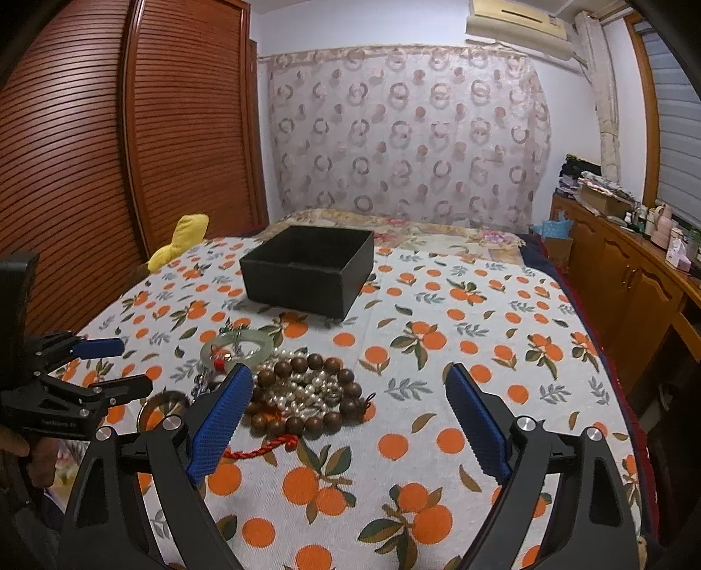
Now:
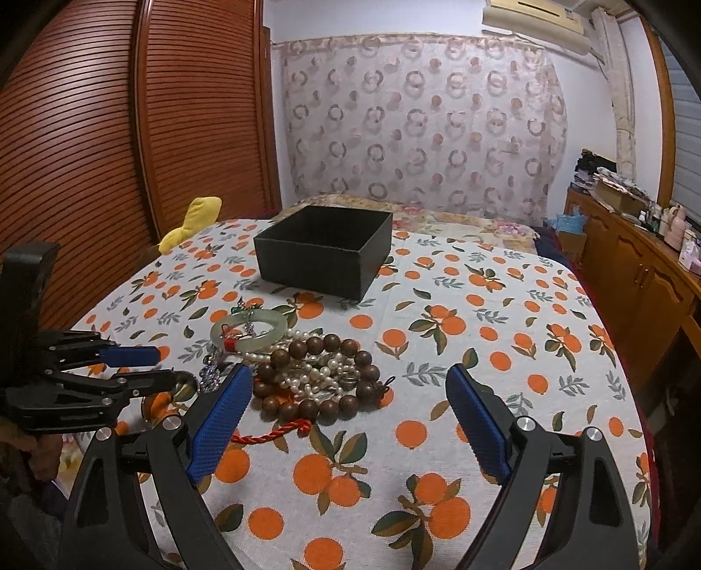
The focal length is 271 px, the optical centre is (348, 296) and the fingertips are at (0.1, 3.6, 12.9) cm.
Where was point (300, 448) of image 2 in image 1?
[288, 462]
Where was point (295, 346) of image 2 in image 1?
[281, 366]
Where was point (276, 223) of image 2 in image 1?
[262, 243]
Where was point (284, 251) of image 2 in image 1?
[269, 273]
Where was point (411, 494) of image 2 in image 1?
[394, 503]
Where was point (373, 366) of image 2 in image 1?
[355, 383]
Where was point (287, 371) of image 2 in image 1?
[274, 389]
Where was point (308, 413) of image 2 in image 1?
[295, 429]
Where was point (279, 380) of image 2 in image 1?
[266, 398]
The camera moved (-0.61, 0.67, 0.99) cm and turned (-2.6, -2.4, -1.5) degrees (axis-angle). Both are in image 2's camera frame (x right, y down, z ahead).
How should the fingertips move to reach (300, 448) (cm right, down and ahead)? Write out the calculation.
Match in image 1: (288, 462)
Lens distortion: too large to triangulate
Depth by eye ≈ 15.2 cm
Right of the camera ≈ -3.1 cm
Down from the camera ≈ 9.8 cm
From the fingertips = (right, down, depth) - fingertips = (-3.1, 9.8, 15.2) - (0.1, 3.6, 12.9) = (-3.2, 6.2, 2.3) cm
Would the fingertips close on that exact spot? no
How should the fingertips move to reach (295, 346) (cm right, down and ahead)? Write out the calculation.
Match in image 1: (281, 366)
Lens distortion: small
Without the rotation = (281, 366) rotated by (2.6, 2.4, 1.5) degrees = (292, 351)
Parallax in y = 351 - 346 = 5 px, too small to triangulate
Depth by eye ≈ 18.6 cm
Right of the camera ≈ -3.7 cm
Down from the camera ≈ 3.6 cm
From the fingertips = (right, down, depth) - fingertips = (-3.7, 3.6, 18.6) - (0.1, 3.6, 12.9) = (-3.8, 0.0, 5.7) cm
Would the fingertips close on that exact spot? no
